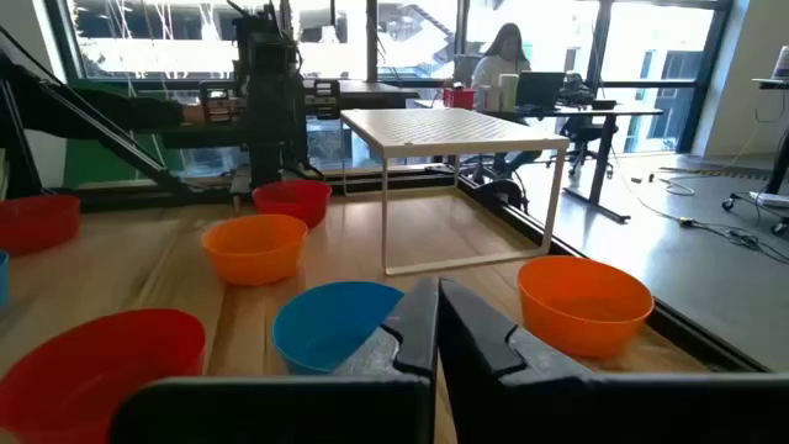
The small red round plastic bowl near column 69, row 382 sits 33.4 centimeters from the gripper's fingertips.
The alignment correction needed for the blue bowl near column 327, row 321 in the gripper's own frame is 8.0 centimeters to the left and 15.6 centimeters down.
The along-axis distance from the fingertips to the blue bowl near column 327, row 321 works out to 22.2 centimeters.
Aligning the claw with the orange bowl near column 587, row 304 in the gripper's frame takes 17.7 centimeters to the right and 16.5 centimeters down.
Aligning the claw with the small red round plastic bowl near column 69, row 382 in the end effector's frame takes 25.7 centimeters to the left and 15.8 centimeters down.
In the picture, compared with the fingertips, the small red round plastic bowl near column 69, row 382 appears lower.
